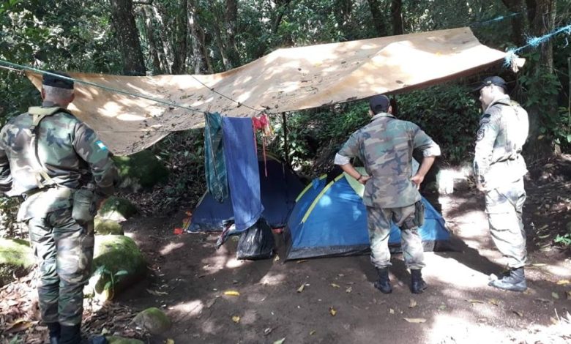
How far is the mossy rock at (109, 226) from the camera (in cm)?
455.5
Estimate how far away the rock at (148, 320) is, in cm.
297.3
